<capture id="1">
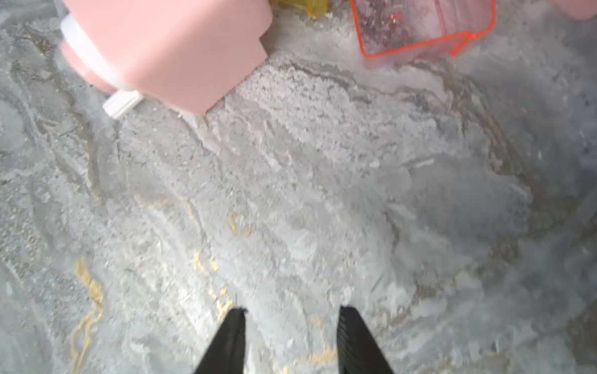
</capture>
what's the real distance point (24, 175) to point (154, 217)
Straight line: 8.2 centimeters.

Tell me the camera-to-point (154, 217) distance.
Estimated at 18.7 centimeters.

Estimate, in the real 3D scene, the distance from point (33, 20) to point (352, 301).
Around 23.9 centimeters.

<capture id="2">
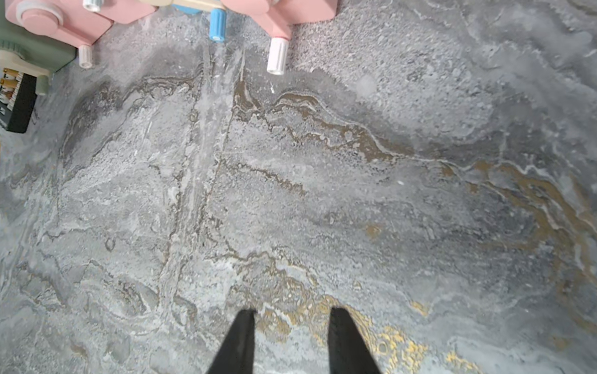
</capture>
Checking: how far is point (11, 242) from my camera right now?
40.3 centimeters.

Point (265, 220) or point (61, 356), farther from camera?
That's point (61, 356).

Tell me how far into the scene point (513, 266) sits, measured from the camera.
Close to 15.2 centimeters.

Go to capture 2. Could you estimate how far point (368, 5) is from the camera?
Maybe 19.0 centimeters.

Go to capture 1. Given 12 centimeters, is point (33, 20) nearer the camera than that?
no

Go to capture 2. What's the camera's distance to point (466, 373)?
Approximately 16.1 centimeters.

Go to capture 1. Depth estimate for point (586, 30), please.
The camera is 16.8 centimeters from point (586, 30).

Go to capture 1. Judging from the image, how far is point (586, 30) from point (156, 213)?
About 24.5 centimeters.

